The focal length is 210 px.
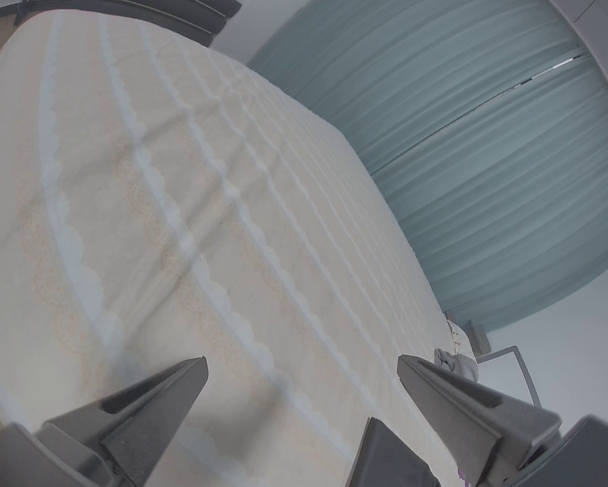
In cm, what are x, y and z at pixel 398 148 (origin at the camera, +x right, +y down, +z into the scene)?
(68.4, -69.6, 137.1)

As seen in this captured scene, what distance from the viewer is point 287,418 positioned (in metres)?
0.129

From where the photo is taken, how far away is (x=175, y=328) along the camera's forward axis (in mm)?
108

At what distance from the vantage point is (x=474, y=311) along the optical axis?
1405 mm

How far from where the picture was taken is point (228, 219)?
186 millimetres

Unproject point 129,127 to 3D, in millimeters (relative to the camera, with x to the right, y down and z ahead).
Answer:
(-153, -106, 138)

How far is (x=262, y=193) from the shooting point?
9.71 inches

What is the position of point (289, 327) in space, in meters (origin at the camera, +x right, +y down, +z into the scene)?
(-0.013, 0.076, 0.181)

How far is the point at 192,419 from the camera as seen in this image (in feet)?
0.281

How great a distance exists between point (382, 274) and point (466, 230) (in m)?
1.322

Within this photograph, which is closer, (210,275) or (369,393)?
(210,275)

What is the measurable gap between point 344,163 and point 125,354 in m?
0.818

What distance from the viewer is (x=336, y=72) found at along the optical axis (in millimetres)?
1395

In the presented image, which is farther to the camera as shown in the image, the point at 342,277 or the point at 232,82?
the point at 232,82

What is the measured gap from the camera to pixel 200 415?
90 millimetres

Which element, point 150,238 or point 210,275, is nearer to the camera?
point 150,238

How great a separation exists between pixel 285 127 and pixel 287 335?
43.2cm

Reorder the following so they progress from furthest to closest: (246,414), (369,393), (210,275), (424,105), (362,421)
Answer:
(424,105) > (369,393) > (362,421) > (210,275) > (246,414)

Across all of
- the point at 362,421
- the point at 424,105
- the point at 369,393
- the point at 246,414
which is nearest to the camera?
the point at 246,414

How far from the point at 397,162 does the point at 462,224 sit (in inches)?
25.82

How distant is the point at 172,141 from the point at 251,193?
10.1 cm

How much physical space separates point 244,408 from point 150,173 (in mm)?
190

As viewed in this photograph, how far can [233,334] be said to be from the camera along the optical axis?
0.137m
